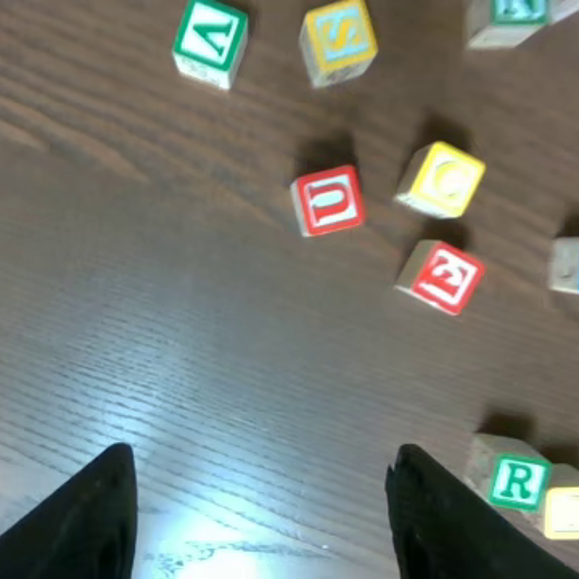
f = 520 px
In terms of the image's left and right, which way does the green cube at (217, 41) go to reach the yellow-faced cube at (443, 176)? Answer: Right.
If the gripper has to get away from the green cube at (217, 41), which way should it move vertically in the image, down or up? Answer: Down.
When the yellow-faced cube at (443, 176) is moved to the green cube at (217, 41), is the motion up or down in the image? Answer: Up.
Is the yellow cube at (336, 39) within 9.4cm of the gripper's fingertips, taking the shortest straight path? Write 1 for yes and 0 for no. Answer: 0
